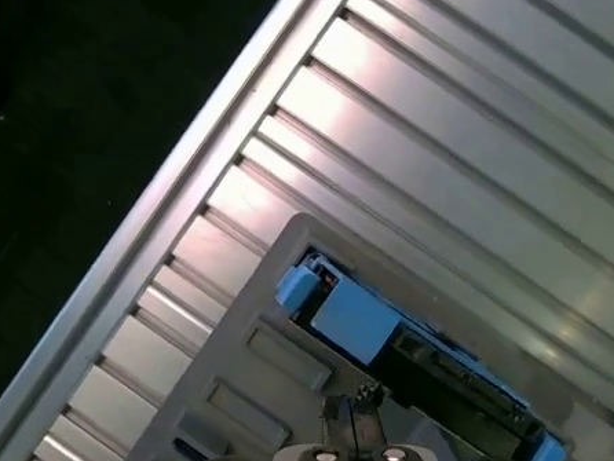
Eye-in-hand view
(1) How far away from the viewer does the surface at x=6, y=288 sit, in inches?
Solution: It's 46.5 in away.
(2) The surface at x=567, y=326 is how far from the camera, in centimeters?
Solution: 35.4 cm, roughly.
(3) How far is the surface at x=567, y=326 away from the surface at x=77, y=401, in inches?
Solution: Looks like 12.7 in.
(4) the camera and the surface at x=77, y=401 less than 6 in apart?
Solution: no
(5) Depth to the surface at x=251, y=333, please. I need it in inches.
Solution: The camera is 13.3 in from the surface at x=251, y=333.
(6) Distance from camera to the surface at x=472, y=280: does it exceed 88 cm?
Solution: no
